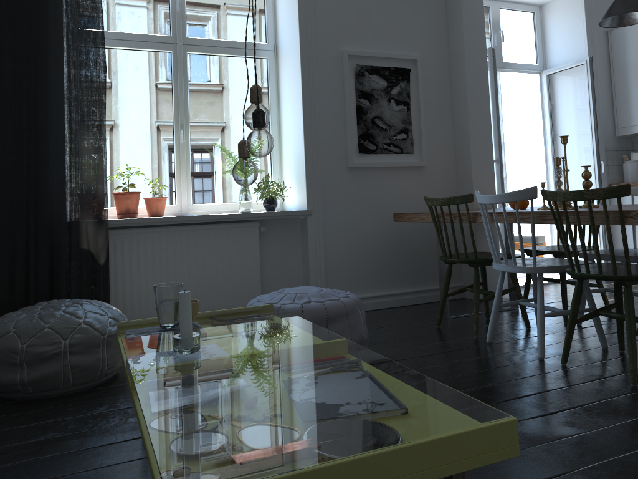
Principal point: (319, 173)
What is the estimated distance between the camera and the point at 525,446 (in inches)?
69.1

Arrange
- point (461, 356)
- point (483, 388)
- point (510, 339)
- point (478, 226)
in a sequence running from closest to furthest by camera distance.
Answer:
1. point (483, 388)
2. point (461, 356)
3. point (510, 339)
4. point (478, 226)

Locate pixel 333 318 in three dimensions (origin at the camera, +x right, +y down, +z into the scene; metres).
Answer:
(0.06, 0.65, 2.46)

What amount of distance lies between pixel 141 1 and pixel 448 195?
9.26 ft

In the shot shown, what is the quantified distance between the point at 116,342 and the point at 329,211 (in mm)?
1845

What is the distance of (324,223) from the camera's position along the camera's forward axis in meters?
4.02

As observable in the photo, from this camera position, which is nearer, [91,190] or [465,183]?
[91,190]

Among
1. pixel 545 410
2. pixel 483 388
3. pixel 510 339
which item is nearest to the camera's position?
pixel 545 410

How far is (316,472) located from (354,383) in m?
7.67

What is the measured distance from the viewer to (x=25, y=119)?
3184 millimetres

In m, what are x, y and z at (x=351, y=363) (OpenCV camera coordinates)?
(0.45, 2.66, 7.69)

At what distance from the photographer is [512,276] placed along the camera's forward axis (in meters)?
3.33

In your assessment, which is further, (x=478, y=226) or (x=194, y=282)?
(x=478, y=226)

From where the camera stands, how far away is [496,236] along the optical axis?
437 cm

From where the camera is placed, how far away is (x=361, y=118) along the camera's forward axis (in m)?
4.20

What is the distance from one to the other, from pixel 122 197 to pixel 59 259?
0.61m

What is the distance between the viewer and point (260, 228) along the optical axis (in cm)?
387

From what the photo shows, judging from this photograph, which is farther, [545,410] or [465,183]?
[465,183]

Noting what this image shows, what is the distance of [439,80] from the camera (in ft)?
14.8

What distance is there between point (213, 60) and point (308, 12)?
32.8 inches

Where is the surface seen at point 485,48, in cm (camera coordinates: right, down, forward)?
(136, -102, 447)

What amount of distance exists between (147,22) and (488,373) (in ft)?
10.9

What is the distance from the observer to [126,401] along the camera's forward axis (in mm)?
2324
